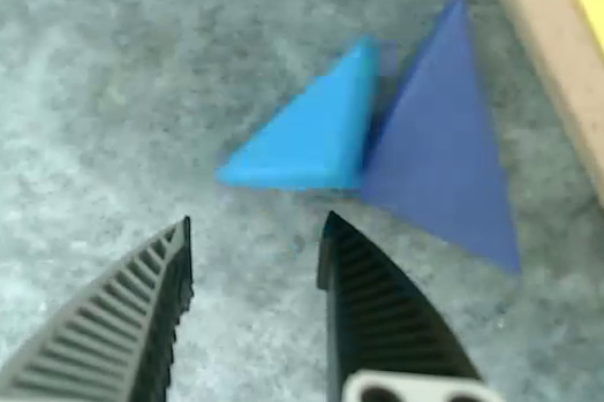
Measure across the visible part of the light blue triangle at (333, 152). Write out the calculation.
Physical size ≈ 2.4 cm
Endpoints: (290, 104), (359, 181)
Apparent size = sqrt((359 - 290)^2 + (181 - 104)^2) = 103 px
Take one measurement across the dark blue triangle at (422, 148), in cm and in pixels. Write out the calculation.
Physical size ≈ 2.8 cm
Endpoints: (367, 161), (493, 133)
Apparent size = sqrt((493 - 367)^2 + (161 - 133)^2) = 129 px
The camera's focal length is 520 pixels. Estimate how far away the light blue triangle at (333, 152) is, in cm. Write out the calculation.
Distance = focal length * physical size / apparent size = 520 * 2.4 / 103 = 12.1 cm
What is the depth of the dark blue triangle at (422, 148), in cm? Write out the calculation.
Distance = focal length * physical size / apparent size = 520 * 2.8 / 129 = 11.3 cm
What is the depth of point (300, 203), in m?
0.132
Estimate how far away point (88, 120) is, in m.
0.127
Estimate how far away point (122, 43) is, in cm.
12.0
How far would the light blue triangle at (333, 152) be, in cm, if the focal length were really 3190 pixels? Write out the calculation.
Distance = focal length * physical size / apparent size = 3190 * 2.4 / 103 = 74.3 cm
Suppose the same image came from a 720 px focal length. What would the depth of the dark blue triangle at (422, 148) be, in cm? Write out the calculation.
Distance = focal length * physical size / apparent size = 720 * 2.8 / 129 = 15.6 cm
